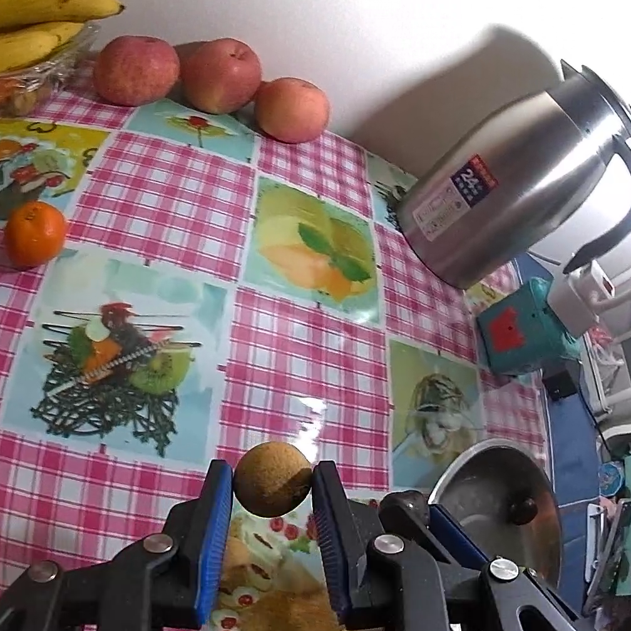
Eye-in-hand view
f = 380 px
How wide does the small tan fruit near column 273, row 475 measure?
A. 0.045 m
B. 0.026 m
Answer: B
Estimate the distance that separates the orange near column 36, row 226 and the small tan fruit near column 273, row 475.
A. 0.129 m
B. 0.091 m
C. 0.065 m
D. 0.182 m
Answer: D
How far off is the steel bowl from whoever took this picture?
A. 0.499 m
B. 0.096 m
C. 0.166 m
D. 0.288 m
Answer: D
